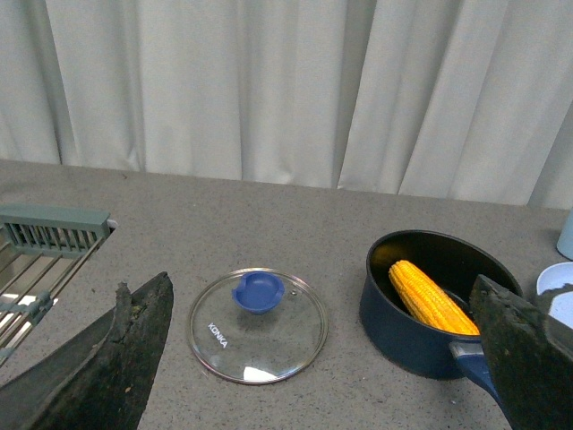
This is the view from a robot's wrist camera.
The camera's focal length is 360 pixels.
1. Looking at the wrist camera feed, what's the up/down separation between the corn at pixel (424,299) and the gripper's pointing line?
8.3in down
2. The corn at pixel (424,299): left or right of the hand?
Right
